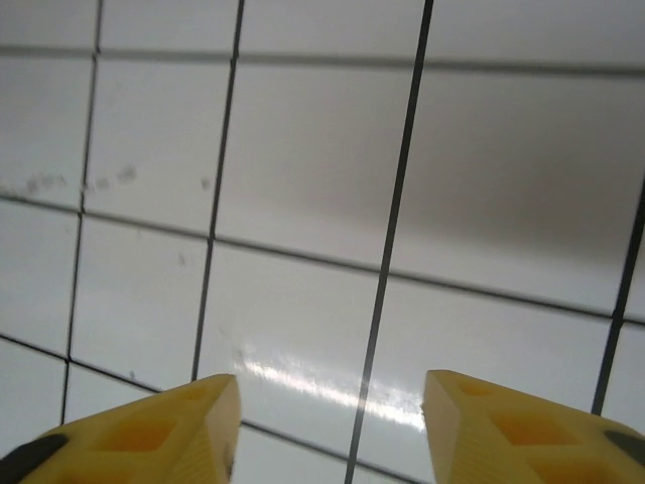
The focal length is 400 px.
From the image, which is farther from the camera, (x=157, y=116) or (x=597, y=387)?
(x=157, y=116)

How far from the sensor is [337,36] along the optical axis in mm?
197

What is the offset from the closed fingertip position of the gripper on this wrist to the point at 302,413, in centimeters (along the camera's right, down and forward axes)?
(-1.2, 5.6, 12.0)

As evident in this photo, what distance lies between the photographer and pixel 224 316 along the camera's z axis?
0.23m

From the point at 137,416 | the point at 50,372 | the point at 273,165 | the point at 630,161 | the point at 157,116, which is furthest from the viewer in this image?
the point at 50,372

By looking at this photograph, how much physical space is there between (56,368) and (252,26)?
0.26 metres

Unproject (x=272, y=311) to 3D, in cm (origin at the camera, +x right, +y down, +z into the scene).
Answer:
(-2.7, 3.5, 21.6)

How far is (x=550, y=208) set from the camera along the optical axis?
17.1 centimetres

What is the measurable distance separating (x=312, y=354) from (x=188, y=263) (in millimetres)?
89

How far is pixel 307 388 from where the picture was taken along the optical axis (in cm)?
21.1

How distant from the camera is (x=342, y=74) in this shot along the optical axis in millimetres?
197

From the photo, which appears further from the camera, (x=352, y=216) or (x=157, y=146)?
(x=157, y=146)

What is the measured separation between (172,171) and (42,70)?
0.13m

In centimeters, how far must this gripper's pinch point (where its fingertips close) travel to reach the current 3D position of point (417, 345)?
10.9

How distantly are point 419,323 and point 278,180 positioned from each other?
10.2cm

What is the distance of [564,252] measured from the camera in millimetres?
170

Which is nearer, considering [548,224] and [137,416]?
[137,416]

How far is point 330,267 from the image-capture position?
0.670 ft

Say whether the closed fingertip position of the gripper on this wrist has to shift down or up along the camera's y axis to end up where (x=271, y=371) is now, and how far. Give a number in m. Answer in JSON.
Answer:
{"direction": "down", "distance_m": 0.034}

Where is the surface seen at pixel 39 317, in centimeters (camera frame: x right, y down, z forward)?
(-19.6, 4.9, 27.3)

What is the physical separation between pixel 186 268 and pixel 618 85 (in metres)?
0.23

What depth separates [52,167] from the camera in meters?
0.26

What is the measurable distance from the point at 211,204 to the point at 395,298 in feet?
0.38

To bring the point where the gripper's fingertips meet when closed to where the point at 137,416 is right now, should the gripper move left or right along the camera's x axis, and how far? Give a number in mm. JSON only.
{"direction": "left", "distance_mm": 35}

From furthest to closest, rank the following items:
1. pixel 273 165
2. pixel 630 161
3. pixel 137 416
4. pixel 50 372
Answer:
pixel 50 372 > pixel 273 165 > pixel 630 161 > pixel 137 416

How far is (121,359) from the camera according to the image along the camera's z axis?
0.25 meters

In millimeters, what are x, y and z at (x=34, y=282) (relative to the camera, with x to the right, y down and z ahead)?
(-199, 25, 273)
